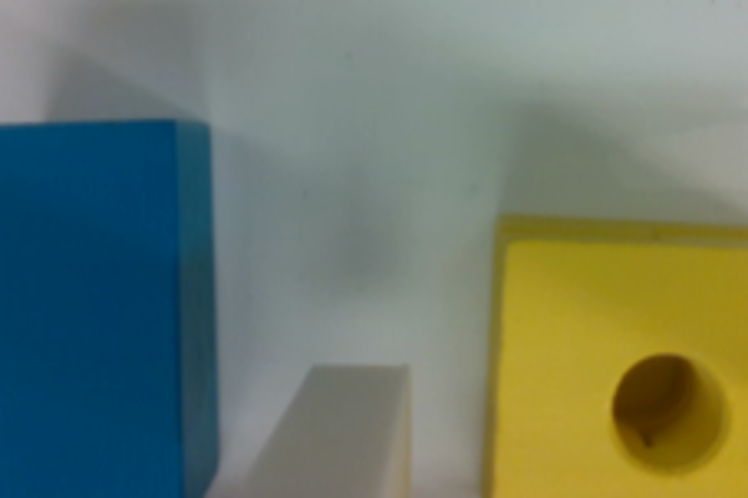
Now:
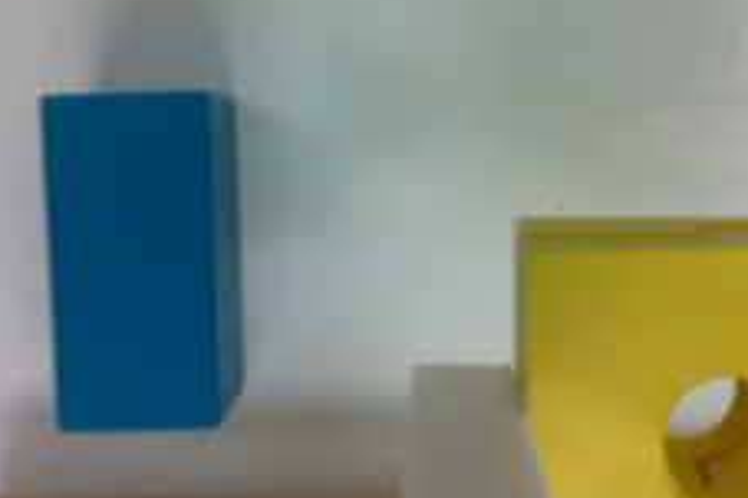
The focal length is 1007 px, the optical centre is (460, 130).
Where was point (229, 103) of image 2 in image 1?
[202, 134]
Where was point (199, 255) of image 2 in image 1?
[163, 317]
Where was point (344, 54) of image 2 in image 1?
[337, 75]
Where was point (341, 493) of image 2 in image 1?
out of view
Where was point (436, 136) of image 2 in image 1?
[444, 170]
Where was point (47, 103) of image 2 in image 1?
out of view
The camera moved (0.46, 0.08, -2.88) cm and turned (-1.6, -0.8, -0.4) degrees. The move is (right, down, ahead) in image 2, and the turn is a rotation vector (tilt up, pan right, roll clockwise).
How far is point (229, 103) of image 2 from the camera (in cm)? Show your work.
Same point in image 1: (202, 134)
Lens distortion: small
Corrected for the turn = (202, 134) rotated by (1.6, 0.8, 0.4) degrees = (217, 104)
Shift in x = 217 - 229 = -12 px
Pixels from centre = 217 - 460 = -243 px
Depth = (focal length × move right - pixels from centre × move ahead) / shift = (1007 × 0.46 - (-243) × (-2.88)) / (-12) = (463.22 - 699.84) / (-12) = -236.62 / (-12) = 19.7 cm
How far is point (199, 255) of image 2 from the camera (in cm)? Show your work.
Same point in image 1: (163, 317)
Lens distortion: small
Corrected for the turn = (163, 317) rotated by (1.6, 0.8, 0.4) degrees = (178, 285)
Shift in y = 285 - 255 = 30 px
Pixels from centre = 285 - 130 = 155 px
Depth = (focal length × move down - pixels from centre × move ahead) / shift = (1007 × 0.08 - 155 × (-2.88)) / 30 = (80.56 - (-446.4)) / 30 = 526.96 / 30 = 17.6 cm
